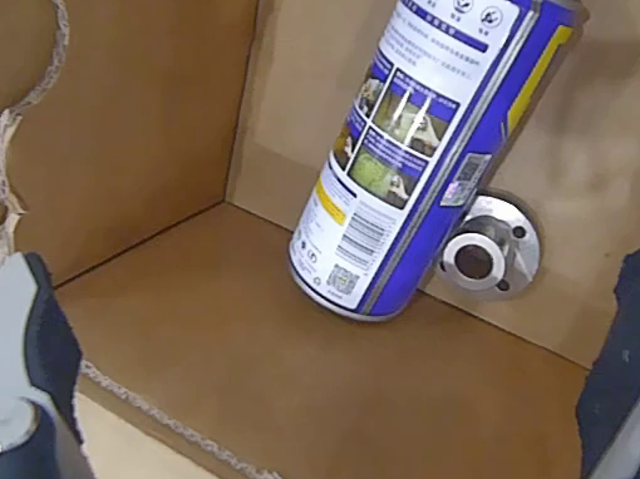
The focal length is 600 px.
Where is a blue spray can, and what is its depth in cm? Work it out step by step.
Location: (444, 98)
Edge pixels: (378, 44), (521, 130)
Span in pixels = sqrt((521 - 378)^2 + (130 - 44)^2) = 167 px
Real span ≈ 6.5 cm
Depth = focal length * real span / span in pixels = 600 * 6.5 / 167 = 23.4 cm
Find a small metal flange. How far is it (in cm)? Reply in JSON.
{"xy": [493, 262], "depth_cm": 28.2}
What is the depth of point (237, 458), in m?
0.207
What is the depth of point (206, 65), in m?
0.288
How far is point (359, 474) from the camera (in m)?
0.216
